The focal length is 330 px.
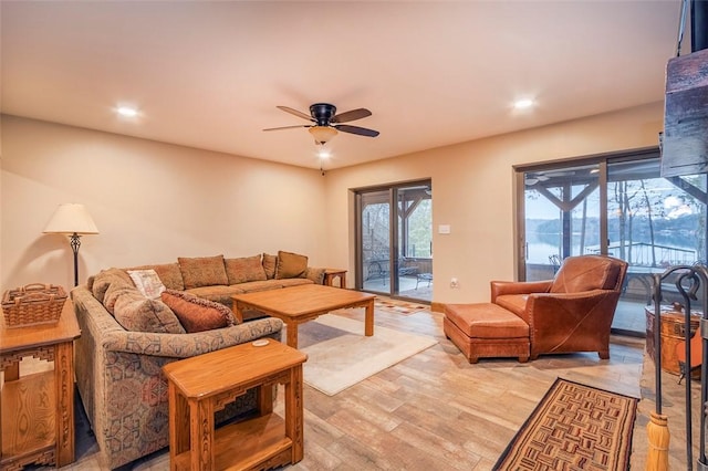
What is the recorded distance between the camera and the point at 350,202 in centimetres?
636

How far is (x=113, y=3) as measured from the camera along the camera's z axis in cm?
184

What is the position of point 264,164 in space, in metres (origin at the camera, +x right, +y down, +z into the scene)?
(-1.56, -1.25, 5.74)

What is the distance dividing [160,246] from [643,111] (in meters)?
5.97

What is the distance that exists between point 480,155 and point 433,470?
3.90 m

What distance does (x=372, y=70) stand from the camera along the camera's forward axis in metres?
2.58

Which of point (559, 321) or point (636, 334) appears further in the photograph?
point (636, 334)

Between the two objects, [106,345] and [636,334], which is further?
[636,334]

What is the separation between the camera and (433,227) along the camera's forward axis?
5090mm

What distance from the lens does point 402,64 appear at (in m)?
2.50

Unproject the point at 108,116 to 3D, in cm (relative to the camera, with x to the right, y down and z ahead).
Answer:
(-267, -130, 356)

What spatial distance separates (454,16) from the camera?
1.94m

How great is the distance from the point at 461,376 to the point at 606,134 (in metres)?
3.06

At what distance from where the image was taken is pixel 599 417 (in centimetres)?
212

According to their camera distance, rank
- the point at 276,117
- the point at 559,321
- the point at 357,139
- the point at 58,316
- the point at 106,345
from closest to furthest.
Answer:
the point at 106,345
the point at 58,316
the point at 559,321
the point at 276,117
the point at 357,139

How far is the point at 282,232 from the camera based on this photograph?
6.01 m

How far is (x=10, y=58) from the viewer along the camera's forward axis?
93.7 inches

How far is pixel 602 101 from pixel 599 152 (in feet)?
2.03

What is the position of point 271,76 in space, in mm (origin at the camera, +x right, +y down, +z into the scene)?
(-677, -1304, 2684)

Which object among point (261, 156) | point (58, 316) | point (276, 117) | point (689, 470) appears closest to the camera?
point (689, 470)

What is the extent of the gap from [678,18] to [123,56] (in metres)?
3.66

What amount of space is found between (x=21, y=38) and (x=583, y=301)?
4752 mm

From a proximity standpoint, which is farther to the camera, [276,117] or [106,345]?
[276,117]
